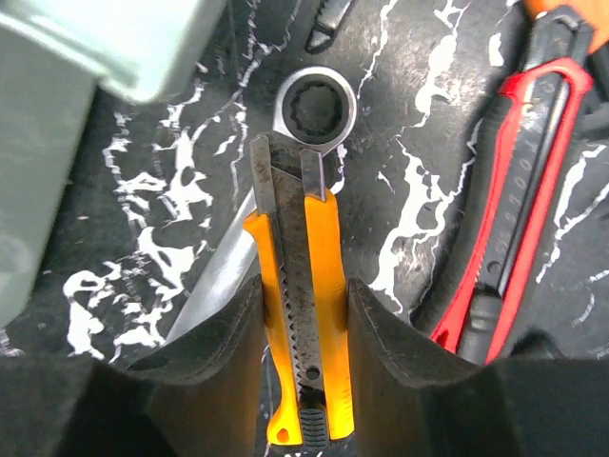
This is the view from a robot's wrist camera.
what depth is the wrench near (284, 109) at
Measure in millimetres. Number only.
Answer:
160
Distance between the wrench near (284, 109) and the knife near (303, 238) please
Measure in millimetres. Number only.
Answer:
57
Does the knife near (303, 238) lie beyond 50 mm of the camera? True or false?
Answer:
true
